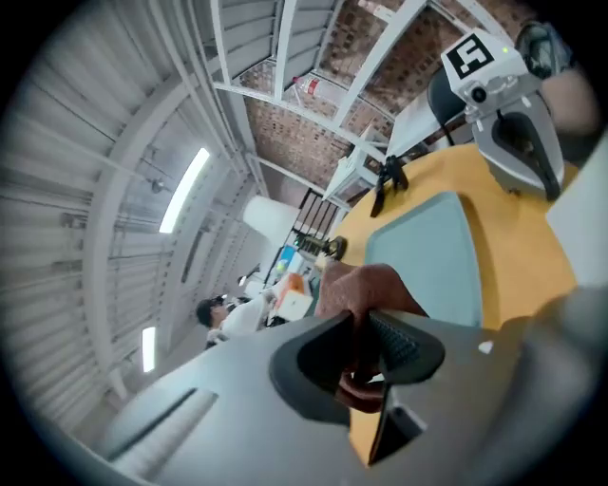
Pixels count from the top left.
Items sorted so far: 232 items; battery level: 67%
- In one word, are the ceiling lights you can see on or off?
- On
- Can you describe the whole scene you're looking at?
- A fisheye view shows a gripper's dark jaws in front of a hand, with a yellow-orange tabletop holding a pale blue-green tray behind it. Another gripper with a black-and-white square marker is at the upper right. The room has a white ribbed ceiling with bright light strips, brick walls, and a person in the background.
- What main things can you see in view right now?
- Two grippers, a hand, a tray, a yellow-orange tabletop, a person, ceiling lights, brick walls
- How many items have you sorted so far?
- 232 items
- Check whether the distance from the camera to the tray near [433, 256] is below 400 mm. (yes/no)
- yes
